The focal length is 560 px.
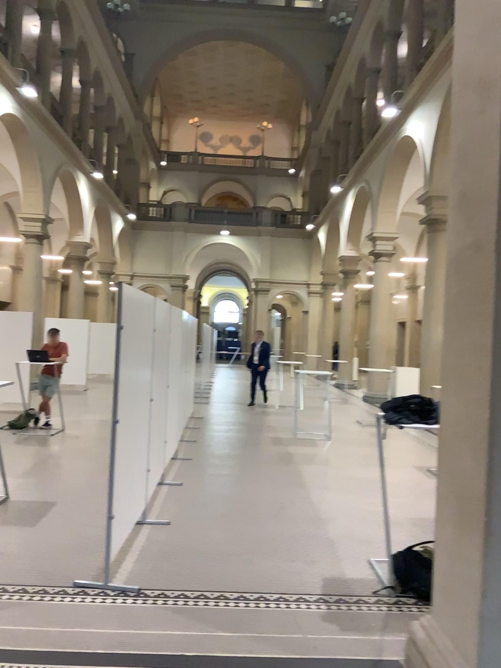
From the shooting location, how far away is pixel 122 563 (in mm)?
3846

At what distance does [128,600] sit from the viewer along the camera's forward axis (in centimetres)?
333

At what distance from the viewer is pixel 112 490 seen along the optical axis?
11.9 feet

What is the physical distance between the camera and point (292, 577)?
372cm

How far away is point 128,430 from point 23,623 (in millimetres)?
1359

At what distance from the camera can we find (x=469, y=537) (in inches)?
92.5

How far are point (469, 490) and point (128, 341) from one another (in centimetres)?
236

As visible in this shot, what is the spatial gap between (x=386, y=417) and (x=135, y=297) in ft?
6.23

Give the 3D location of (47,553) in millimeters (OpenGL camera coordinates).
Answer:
(-1441, -1611, -3957)

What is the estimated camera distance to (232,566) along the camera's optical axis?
3863 mm

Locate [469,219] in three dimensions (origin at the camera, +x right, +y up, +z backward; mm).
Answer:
(994, 486, -2512)

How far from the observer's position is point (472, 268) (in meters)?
2.46

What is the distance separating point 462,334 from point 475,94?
1104 mm

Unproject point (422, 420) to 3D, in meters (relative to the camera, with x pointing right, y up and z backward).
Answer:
(1.11, -0.60, -3.58)

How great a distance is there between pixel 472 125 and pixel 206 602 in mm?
2980

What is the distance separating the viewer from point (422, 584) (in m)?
3.50

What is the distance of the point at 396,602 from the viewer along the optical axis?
3389 mm
